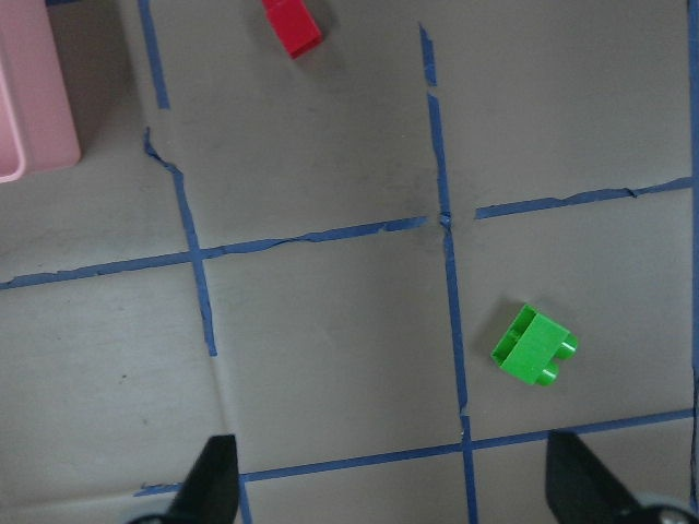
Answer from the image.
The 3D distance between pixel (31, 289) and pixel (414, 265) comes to 0.37 metres.
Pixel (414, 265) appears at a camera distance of 0.48 metres.
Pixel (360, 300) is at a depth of 0.49 metres.
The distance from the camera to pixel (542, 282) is 0.49 metres.
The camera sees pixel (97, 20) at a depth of 0.44 metres.
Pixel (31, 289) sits 0.48 metres from the camera.
